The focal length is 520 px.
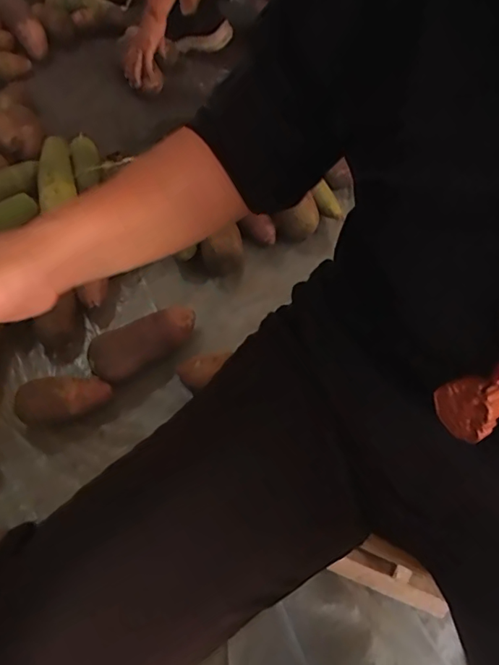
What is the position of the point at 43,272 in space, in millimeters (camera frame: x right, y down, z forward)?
(-129, -37, 322)

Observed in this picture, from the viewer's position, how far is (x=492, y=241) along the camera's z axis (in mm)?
233

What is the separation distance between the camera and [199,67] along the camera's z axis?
1271 mm

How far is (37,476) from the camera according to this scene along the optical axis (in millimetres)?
700

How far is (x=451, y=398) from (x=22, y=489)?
0.606m

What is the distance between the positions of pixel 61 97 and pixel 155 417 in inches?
35.57

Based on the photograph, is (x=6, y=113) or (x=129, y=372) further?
(x=6, y=113)

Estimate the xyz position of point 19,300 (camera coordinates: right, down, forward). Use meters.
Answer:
(-0.143, -0.020, 0.318)

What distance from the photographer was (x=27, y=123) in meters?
1.038

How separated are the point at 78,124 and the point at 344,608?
3.962 ft

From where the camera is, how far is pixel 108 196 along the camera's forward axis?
355 millimetres

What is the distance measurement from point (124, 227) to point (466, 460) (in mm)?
272

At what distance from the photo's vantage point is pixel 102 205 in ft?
1.151

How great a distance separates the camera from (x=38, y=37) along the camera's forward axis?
125.0 cm

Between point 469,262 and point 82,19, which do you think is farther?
point 82,19

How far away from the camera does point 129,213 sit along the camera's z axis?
1.185ft

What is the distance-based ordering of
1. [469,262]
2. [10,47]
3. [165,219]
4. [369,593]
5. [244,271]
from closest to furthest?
[469,262]
[165,219]
[369,593]
[244,271]
[10,47]

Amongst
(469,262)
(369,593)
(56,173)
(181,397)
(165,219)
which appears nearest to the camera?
(469,262)

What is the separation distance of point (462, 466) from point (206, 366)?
47.8 cm

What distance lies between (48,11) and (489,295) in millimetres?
1521

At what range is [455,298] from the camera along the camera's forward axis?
0.266 m

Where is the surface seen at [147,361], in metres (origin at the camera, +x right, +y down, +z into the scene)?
(-0.160, 0.046, 0.804)

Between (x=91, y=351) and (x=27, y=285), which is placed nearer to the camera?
(x=27, y=285)
